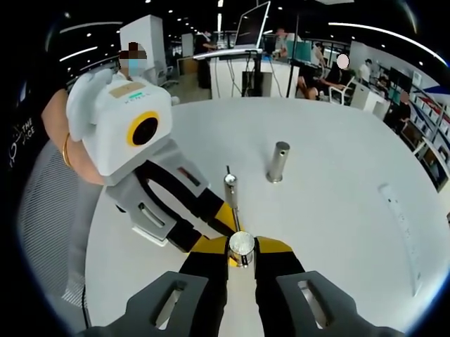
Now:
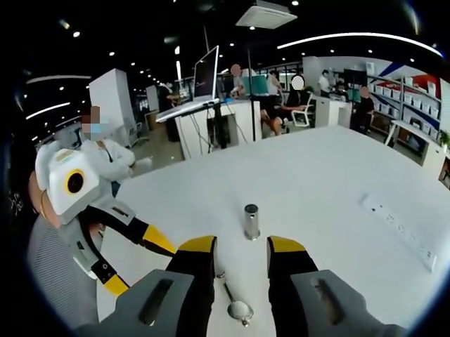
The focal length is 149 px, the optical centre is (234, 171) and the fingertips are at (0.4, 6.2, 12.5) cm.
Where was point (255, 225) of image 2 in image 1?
[281, 166]
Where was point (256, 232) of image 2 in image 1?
[279, 175]
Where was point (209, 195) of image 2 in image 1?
[237, 132]
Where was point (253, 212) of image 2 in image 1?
[284, 149]
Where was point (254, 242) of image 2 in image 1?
[274, 185]
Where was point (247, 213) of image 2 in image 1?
[278, 149]
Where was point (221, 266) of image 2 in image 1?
[234, 203]
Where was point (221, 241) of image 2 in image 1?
[240, 179]
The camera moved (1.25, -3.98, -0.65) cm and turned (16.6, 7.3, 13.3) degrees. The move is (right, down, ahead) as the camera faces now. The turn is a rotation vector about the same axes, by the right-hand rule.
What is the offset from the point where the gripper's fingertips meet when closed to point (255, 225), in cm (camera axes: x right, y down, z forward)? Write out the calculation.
In image 1: (281, 166)
Lens distortion: too large to triangulate
Depth by eye ≈ 20.6 cm
Right of the camera ≈ 3.1 cm
Down from the camera ≈ 7.9 cm
From the fingertips = (right, down, depth) − fingertips = (3.1, 7.9, 20.6) − (0.4, 6.2, 12.5) = (2.7, 1.7, 8.1) cm
If I closed now, would that point be between the fingertips? no
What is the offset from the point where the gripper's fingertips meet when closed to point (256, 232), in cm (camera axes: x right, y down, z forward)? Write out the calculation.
In image 1: (279, 175)
Lens distortion: too large to triangulate
Depth by eye ≈ 21.9 cm
Right of the camera ≈ 3.5 cm
Down from the camera ≈ 9.6 cm
From the fingertips = (right, down, depth) − fingertips = (3.5, 9.6, 21.9) − (0.4, 6.2, 12.5) = (3.1, 3.4, 9.4) cm
If I closed now, would that point be between the fingertips? no
